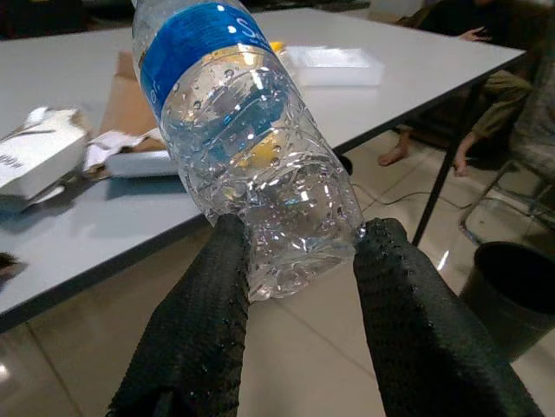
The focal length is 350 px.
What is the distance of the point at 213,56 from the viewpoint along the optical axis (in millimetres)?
112

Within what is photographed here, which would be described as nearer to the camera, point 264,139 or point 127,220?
point 264,139

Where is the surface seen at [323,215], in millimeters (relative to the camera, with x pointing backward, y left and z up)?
(-102, -13, -3)

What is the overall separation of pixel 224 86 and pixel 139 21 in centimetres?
6.3

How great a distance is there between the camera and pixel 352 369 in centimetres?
84.9

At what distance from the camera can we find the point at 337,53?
1.865ft

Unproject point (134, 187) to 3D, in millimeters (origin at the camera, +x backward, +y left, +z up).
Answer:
(-308, 126, 16)

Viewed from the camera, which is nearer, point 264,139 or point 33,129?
point 264,139

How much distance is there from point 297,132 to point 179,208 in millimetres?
197

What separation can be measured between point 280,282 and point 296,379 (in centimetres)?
81.5

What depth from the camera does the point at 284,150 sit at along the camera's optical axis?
107mm

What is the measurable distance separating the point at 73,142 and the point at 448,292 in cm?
28.5

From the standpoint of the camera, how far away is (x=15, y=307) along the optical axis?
20.7 centimetres

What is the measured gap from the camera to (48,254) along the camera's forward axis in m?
0.241

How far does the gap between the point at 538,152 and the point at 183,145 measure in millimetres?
1164

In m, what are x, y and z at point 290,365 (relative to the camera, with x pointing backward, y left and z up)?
(-0.853, -0.029, -0.391)

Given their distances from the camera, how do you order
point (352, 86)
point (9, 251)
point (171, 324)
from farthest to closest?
point (352, 86) → point (9, 251) → point (171, 324)

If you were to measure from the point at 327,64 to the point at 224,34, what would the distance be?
45.0 centimetres

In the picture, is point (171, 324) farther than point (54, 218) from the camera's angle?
No

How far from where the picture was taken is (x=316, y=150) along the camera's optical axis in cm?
11.2

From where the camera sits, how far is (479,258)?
0.879 metres

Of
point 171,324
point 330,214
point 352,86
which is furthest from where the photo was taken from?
point 352,86

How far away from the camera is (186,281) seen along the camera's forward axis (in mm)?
71
